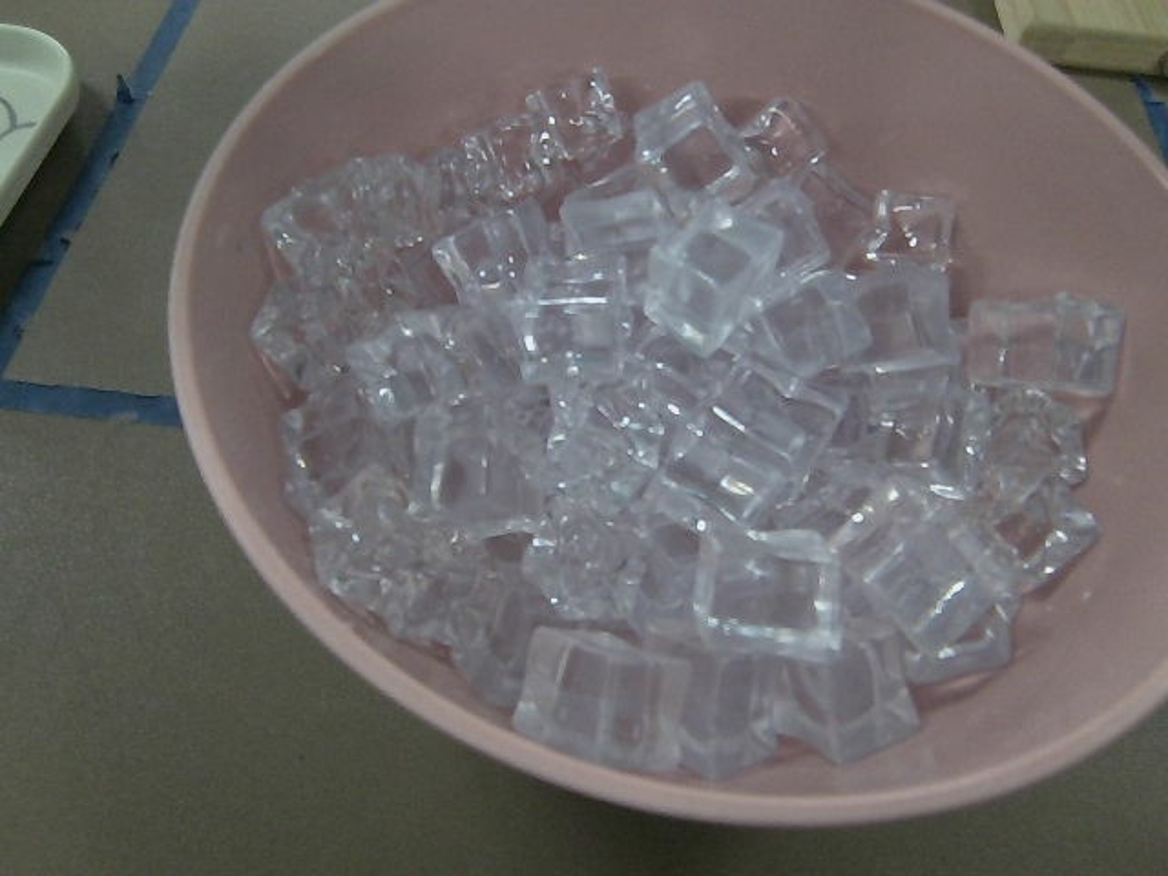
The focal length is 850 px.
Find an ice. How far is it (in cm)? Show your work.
Pixel: (603, 698)
Endpoints: (524, 679), (680, 716)
Apparent span = sqrt((680 - 524)^2 + (716 - 679)^2) = 160 px
Physical span ≈ 2.9 cm
Depth = focal length * physical span / apparent span = 850 * 2.9 / 160 = 15.4 cm
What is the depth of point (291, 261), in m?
0.18
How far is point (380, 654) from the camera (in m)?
0.12
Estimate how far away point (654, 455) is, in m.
0.18
